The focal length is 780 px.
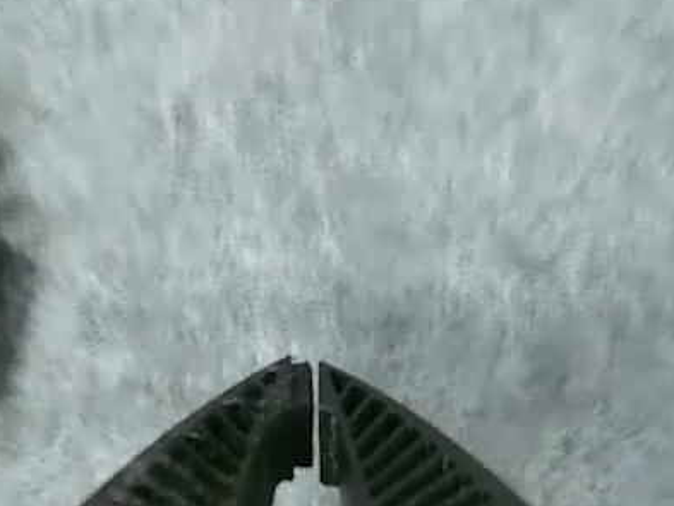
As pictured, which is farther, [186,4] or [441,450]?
[186,4]

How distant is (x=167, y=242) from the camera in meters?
0.154

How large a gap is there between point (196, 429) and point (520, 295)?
7.0cm

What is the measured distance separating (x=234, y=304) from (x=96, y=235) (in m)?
0.030

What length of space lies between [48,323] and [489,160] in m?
0.092

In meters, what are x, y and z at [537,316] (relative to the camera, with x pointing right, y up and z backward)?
(0.039, -0.012, -0.151)

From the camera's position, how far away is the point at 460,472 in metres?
0.107

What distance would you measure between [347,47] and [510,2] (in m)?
0.035

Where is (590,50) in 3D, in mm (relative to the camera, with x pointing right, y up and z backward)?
(52, 41, -159)

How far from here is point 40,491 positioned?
147 mm

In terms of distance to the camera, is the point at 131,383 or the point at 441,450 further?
the point at 131,383

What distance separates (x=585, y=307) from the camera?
151mm

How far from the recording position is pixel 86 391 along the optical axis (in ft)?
0.492

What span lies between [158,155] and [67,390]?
0.049 meters

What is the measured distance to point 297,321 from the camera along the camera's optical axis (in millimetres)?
151

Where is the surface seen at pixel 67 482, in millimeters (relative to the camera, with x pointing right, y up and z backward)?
(-51, -43, -147)

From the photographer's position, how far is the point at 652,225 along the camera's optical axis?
15.4 cm

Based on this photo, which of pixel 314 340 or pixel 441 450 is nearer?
pixel 441 450

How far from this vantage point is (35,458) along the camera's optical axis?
0.148m

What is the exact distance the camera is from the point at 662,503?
0.477 feet

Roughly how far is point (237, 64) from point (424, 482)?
0.093 m
